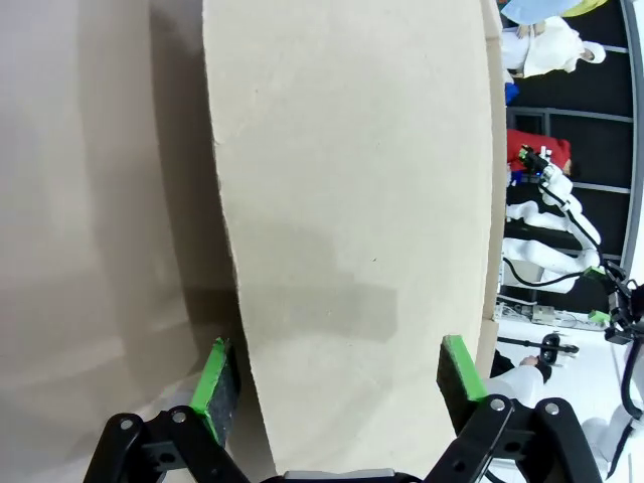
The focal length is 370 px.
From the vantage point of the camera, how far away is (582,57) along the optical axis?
194.6 centimetres

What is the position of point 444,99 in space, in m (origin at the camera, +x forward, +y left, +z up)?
(0.138, -0.051, 0.062)

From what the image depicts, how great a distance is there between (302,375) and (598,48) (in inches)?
120.33

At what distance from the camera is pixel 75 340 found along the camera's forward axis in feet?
0.320

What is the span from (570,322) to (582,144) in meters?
2.332

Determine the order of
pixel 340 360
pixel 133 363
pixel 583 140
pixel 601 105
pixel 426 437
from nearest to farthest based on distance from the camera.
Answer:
pixel 133 363
pixel 340 360
pixel 426 437
pixel 601 105
pixel 583 140

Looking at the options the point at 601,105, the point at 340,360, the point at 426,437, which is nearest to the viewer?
the point at 340,360

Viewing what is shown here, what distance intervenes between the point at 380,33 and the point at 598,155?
4734 millimetres

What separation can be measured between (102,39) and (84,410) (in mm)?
126

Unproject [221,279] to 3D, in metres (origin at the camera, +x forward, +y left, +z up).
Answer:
(0.156, 0.044, -0.014)

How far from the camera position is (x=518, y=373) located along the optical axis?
79.6 cm

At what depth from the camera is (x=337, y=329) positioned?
14.0 cm

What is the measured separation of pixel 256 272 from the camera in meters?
0.118

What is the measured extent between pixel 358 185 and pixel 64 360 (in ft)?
0.388

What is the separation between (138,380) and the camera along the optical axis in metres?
0.120

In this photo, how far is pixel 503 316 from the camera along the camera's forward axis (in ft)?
14.820

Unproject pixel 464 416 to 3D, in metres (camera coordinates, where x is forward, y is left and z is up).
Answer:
(0.106, -0.048, -0.056)

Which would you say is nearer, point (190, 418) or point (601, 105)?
point (190, 418)

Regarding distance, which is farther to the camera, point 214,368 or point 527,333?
point 527,333

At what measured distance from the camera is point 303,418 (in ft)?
0.472

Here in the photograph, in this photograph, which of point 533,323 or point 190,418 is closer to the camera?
point 190,418

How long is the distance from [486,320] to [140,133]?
1.443 feet

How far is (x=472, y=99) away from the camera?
14.5 centimetres
